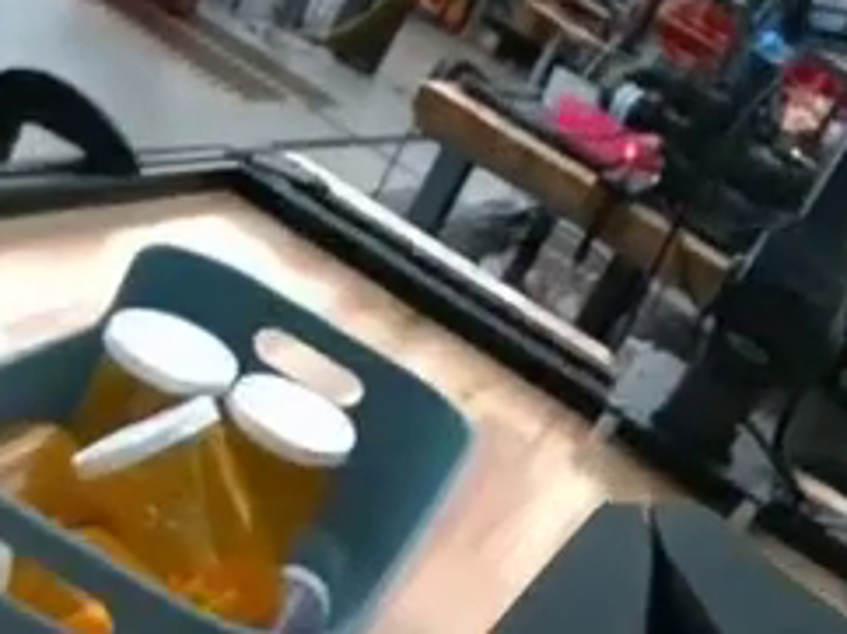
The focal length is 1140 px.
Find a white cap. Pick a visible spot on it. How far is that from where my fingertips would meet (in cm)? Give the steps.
Where the fingertips would meet: at (665, 561), depth ~ 11.0 cm
White cap: at (285, 418), depth ~ 38.0 cm
Ahead = object depth - fingertip depth = 38.0 - 11.0 = 27.0 cm
Right of the fingertips ~ -10.2 cm
Down from the fingertips ~ 0.0 cm
Straight-line distance = sqrt(ahead**2 + right**2 + down**2) = sqrt(27.0**2 + (-10.2)**2 + 0.0**2) = 28.9 cm
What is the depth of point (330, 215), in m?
0.818
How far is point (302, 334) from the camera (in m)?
0.455
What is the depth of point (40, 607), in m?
0.296
